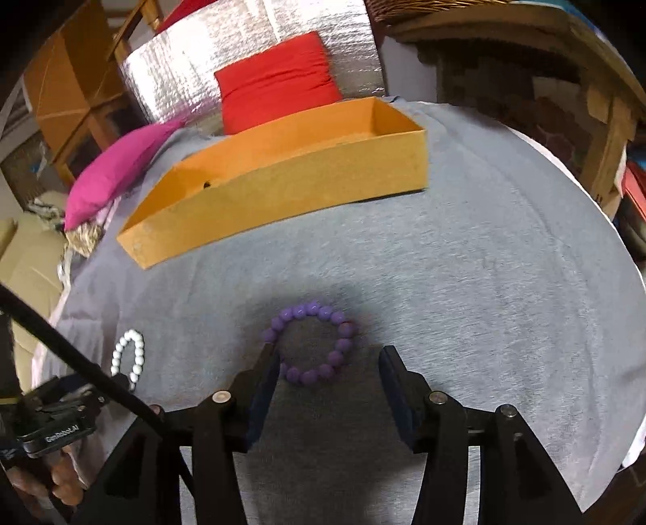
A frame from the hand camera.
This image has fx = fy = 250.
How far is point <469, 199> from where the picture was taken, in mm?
199 millimeters
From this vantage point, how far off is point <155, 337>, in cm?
19.1 centimeters
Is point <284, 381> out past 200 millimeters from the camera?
No
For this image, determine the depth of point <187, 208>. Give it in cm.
21.2 centimeters
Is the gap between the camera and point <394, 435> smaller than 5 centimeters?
No
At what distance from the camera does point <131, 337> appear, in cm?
19.9 centimeters
